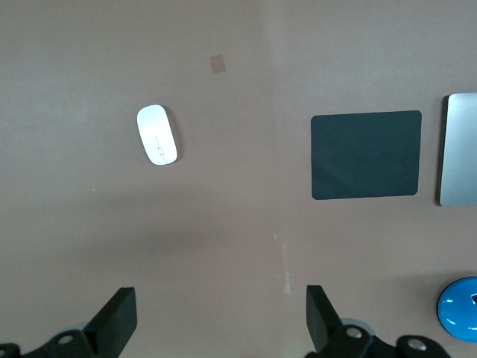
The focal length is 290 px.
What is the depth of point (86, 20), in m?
0.511
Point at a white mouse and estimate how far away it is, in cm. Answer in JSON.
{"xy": [153, 121], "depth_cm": 53.8}
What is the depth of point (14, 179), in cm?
57.5
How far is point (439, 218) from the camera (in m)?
0.569
